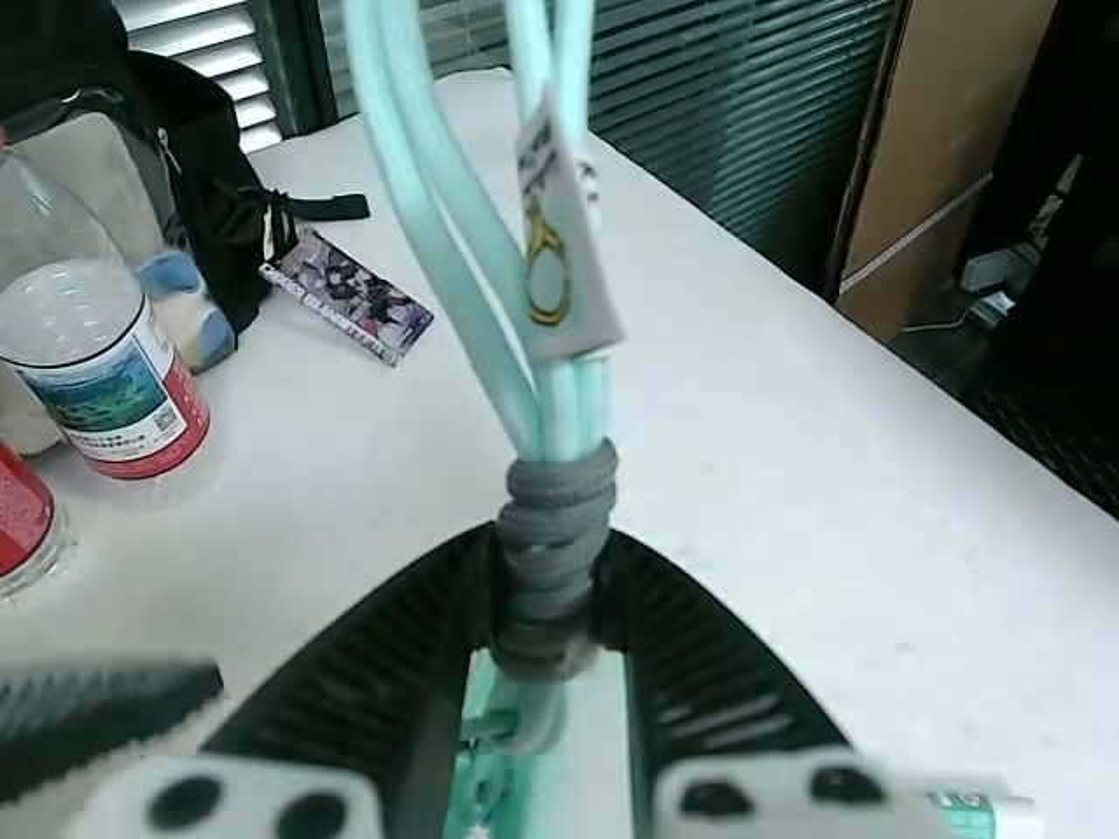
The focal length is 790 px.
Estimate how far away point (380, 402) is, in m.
0.496
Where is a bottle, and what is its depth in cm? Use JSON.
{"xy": [83, 339], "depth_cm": 34.5}
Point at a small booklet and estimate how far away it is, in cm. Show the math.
Pixel: (317, 271)
Endpoints: (287, 253), (415, 342)
Size in pixels = sqrt((415 - 287)^2 + (342 - 253)^2) = 156 px
Actual size ≈ 10.4 cm
Distance from the camera = focal length * actual size / size in pixels = 790 * 10.4 / 156 = 52.7 cm
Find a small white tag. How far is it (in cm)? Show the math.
Pixel: (572, 315)
Endpoints: (566, 136), (574, 354)
Size in pixels = sqrt((574 - 566)^2 + (354 - 136)^2) = 218 px
Actual size ≈ 3.1 cm
Distance from the camera = focal length * actual size / size in pixels = 790 * 3.1 / 218 = 11.2 cm
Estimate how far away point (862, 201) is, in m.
1.104
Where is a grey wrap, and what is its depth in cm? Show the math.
Pixel: (553, 528)
Endpoints: (547, 680), (558, 463)
Size in pixels = sqrt((558 - 547)^2 + (680 - 463)^2) = 217 px
Actual size ≈ 3.7 cm
Distance from the camera = focal length * actual size / size in pixels = 790 * 3.7 / 217 = 13.5 cm
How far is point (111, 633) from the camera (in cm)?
39.6
